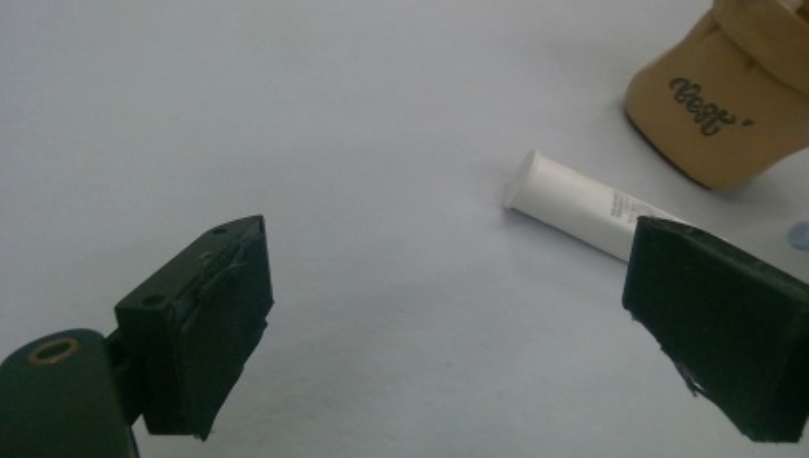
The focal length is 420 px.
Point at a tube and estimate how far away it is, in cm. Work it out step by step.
Location: (582, 203)
Edge pixels: (578, 237), (602, 186)
Span in pixels = sqrt((602 - 578)^2 + (237 - 186)^2) = 56 px
Physical span ≈ 2.3 cm
Distance = focal length * physical span / span in pixels = 420 * 2.3 / 56 = 17.2 cm
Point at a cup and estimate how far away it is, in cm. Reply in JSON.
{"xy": [729, 102], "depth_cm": 18.1}
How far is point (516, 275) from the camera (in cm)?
16.3
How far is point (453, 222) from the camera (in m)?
0.17
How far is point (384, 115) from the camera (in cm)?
19.7
